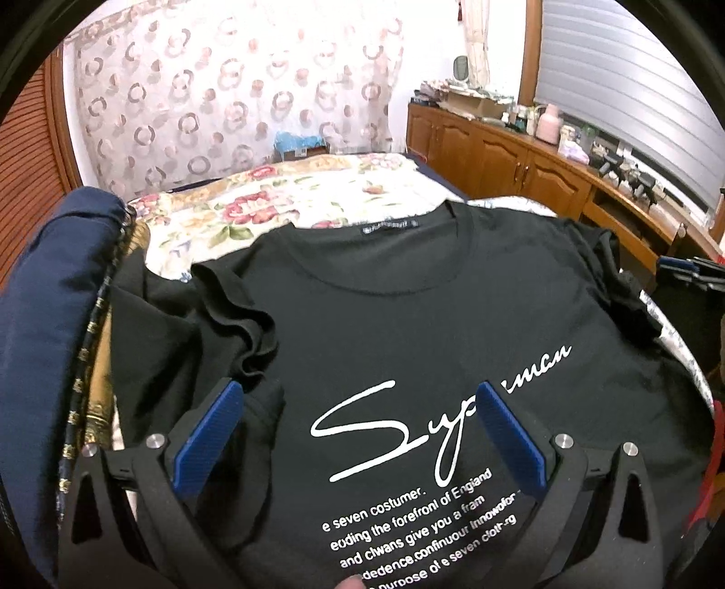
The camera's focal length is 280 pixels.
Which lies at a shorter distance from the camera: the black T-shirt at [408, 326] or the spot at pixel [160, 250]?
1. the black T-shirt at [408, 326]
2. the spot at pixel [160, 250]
1. the black T-shirt at [408, 326]

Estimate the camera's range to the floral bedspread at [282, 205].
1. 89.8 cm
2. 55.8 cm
1. 89.8 cm

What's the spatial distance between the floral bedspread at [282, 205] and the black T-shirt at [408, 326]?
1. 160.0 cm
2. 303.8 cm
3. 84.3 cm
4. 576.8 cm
3. 84.3 cm

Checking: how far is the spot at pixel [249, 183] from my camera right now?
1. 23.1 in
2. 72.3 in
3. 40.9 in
3. 40.9 in

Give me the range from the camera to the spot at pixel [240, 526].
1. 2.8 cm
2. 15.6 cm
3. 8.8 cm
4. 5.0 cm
3. 8.8 cm

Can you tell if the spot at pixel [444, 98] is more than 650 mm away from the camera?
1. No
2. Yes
2. Yes

